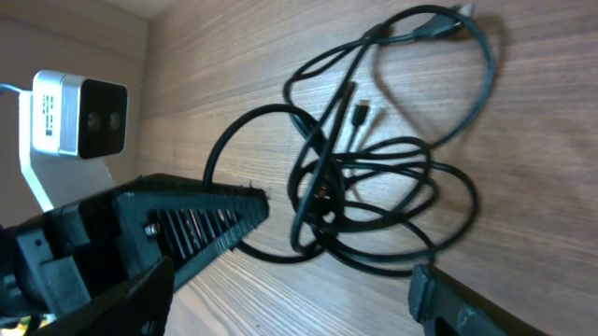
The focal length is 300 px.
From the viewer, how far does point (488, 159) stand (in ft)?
0.787

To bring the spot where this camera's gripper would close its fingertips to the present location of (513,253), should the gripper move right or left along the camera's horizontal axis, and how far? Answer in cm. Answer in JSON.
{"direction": "right", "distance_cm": 16.3}

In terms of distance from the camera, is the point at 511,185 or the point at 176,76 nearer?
the point at 511,185

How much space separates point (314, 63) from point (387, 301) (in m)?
0.282

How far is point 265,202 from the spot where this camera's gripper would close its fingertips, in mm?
79

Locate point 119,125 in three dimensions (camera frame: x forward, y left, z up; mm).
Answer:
(173, 102, 24)

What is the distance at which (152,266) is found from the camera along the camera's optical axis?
0.276 feet

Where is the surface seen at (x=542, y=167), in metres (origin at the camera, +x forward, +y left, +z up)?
(0.215, -0.177, 0.000)

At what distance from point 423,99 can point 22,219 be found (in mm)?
884

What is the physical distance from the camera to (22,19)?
0.667 metres

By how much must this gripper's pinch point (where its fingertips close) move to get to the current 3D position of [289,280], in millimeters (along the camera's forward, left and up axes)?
(297, 9, -112)

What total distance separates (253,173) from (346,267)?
20.0cm

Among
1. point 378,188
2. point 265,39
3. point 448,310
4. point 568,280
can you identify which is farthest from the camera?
point 265,39

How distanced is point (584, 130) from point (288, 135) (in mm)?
291

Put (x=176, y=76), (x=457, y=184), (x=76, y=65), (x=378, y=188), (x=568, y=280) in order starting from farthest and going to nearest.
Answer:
(x=76, y=65) → (x=176, y=76) → (x=378, y=188) → (x=457, y=184) → (x=568, y=280)

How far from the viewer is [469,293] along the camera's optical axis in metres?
0.072

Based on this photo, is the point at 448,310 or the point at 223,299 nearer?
the point at 448,310

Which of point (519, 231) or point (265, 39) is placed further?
point (265, 39)

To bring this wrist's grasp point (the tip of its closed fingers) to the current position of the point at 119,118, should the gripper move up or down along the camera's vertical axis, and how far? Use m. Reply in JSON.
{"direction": "up", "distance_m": 0.063}

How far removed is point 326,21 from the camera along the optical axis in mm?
370

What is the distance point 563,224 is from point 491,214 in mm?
43

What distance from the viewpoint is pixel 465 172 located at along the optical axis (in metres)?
0.251

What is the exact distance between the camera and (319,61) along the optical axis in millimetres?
375

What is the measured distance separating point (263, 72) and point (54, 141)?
1.120ft

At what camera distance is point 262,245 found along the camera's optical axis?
434 mm

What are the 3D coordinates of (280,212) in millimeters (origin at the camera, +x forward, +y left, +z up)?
(409, 20, -61)

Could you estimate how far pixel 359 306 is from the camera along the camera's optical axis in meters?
0.316
